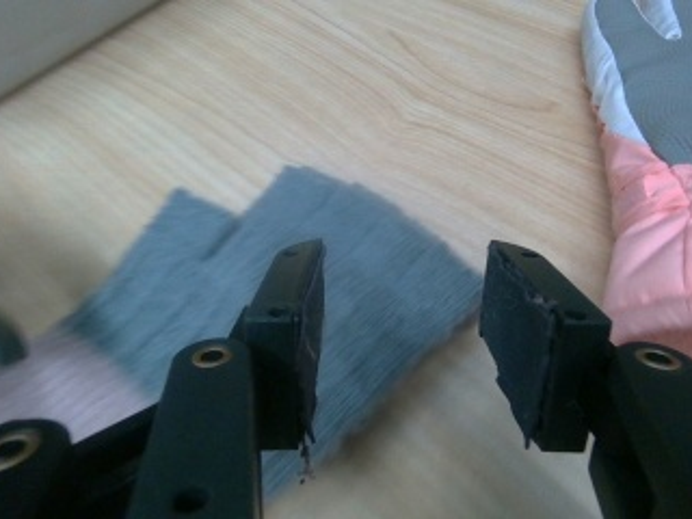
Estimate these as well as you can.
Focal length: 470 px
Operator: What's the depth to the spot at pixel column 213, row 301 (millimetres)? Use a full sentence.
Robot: The estimated depth of the spot at pixel column 213, row 301 from the camera is 169 mm.
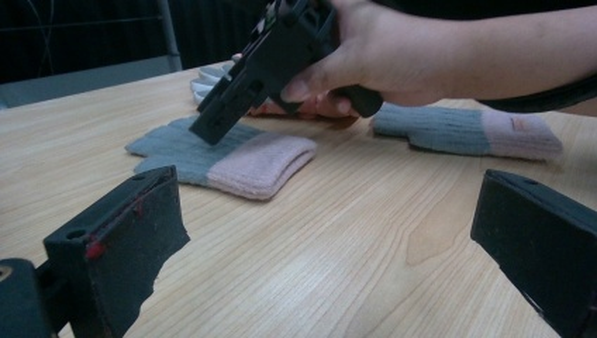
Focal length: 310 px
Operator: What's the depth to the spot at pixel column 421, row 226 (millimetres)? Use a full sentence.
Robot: The estimated depth of the spot at pixel column 421, row 226 from the camera is 192 mm.
